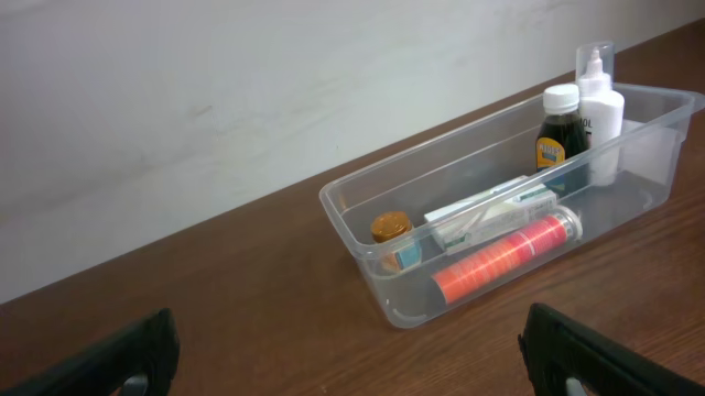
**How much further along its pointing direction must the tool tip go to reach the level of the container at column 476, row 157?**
Still 30.3 cm.

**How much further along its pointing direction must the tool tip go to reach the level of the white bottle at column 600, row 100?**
Still 27.8 cm.

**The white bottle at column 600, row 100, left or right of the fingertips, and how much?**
Estimate: 24.0 cm to the right.

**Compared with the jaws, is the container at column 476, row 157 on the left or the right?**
Right for the container at column 476, row 157.

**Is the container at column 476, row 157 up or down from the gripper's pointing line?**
Go down.

